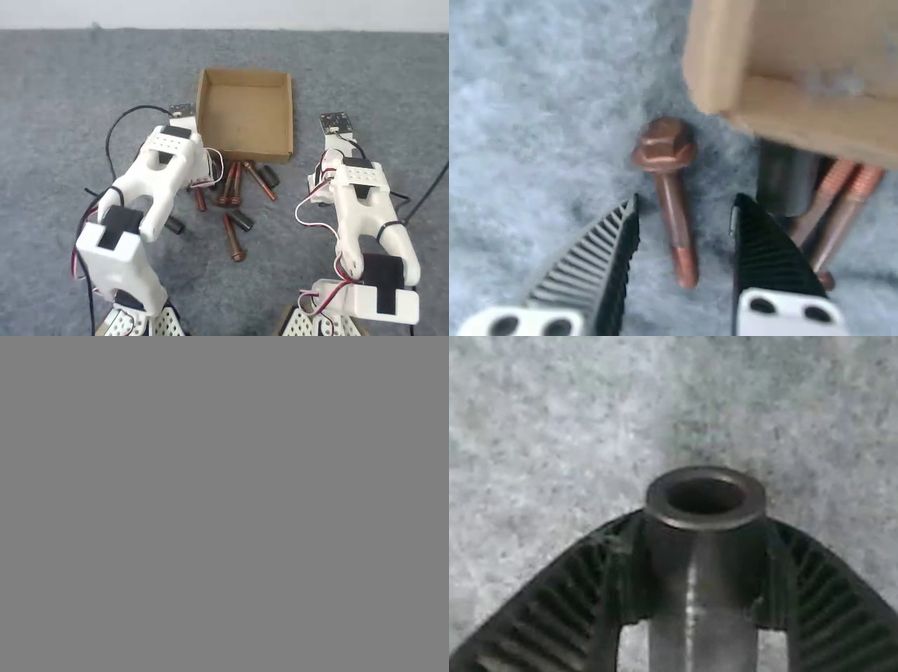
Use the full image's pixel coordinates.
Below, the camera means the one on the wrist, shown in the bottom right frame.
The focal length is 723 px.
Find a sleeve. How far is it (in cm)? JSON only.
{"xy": [702, 604], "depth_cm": 11.1}
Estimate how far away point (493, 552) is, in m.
0.13
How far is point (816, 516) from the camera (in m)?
0.13
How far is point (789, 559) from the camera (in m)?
0.11
